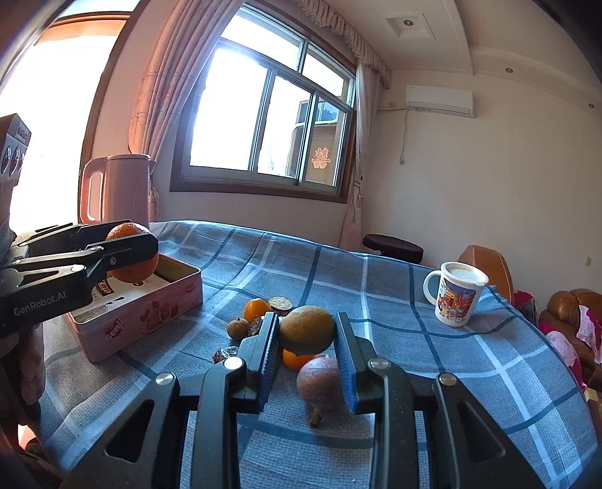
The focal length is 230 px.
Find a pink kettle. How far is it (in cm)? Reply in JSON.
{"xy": [116, 184], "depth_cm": 36.2}
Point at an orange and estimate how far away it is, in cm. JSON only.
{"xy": [132, 274], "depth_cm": 13.2}
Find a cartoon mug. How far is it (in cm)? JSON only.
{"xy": [462, 282], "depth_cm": 31.1}
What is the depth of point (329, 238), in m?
2.39
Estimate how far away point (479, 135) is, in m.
1.59
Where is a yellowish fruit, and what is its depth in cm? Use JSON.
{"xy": [306, 331], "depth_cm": 10.2}
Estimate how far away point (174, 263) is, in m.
0.33
